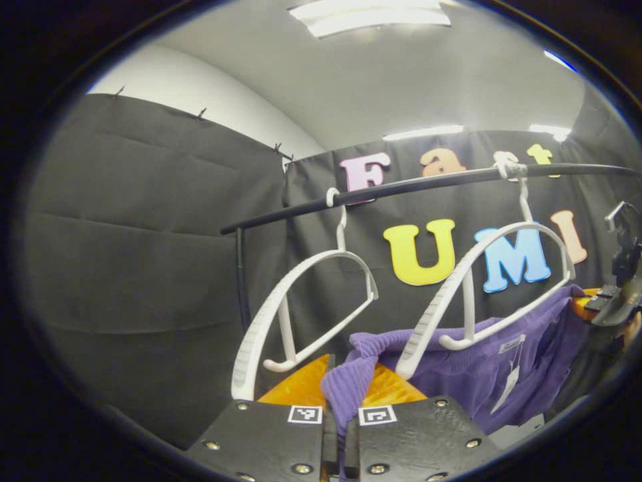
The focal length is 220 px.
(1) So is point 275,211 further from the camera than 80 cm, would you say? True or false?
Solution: False
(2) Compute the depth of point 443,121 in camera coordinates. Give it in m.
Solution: Approx. 2.134 m
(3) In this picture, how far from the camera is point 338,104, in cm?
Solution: Approx. 209.1 cm
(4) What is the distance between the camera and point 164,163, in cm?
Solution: Approx. 67.1 cm
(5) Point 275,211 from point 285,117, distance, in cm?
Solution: Approx. 231.1 cm
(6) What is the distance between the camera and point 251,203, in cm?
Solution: Approx. 104.9 cm
